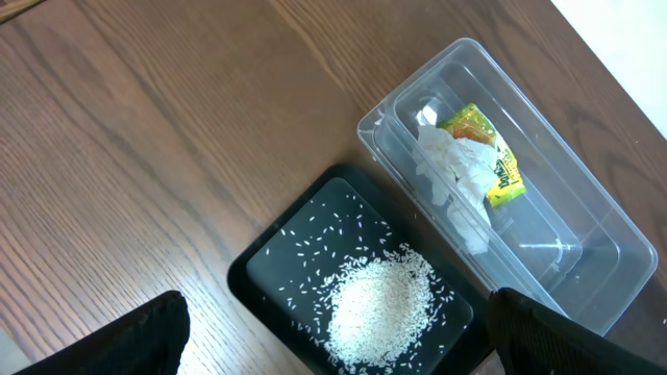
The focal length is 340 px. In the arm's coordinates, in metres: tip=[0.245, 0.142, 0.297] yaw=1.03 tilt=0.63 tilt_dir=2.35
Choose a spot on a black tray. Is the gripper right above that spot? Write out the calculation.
Black tray: pixel (267, 270)
Going straight down, the gripper lands at: (286, 256)
Offset right in the image ≈ -0.022 m
Offset up in the image ≈ -0.016 m
Image right, in the arm's axes = (cos(yaw), sin(yaw)) = (cos(1.03), sin(1.03)) = (0.515, 0.857)
Image up, in the arm's axes = (-sin(yaw), cos(yaw)) = (-0.857, 0.515)
Move = offset right * image right + offset up * image up = -0.022 * (0.515, 0.857) + (-0.016) * (-0.857, 0.515) = (0.002, -0.027) m
Goal = tip + move = (0.245, 0.142) + (0.002, -0.027) = (0.247, 0.115) m
Distance to move = sqrt(0.002^2 + (-0.027)^2) = 0.027 m
Lined up (within 0.02 m)? 0.027 >= 0.02, so no
